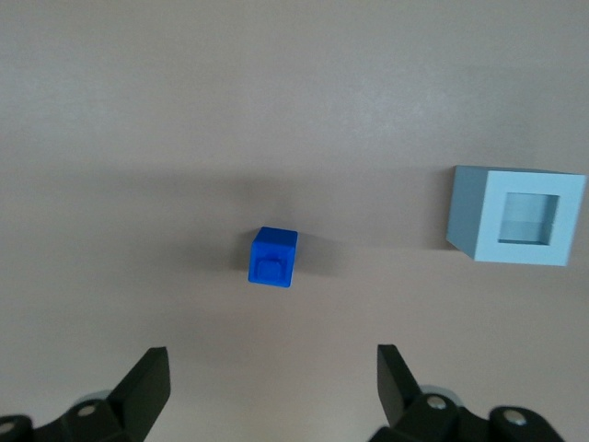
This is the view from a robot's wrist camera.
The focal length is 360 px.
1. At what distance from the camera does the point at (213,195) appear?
424mm
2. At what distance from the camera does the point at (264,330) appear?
460mm
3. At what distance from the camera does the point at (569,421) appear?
471mm
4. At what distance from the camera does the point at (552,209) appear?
339mm
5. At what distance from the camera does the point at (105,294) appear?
457mm
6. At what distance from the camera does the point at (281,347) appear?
464mm
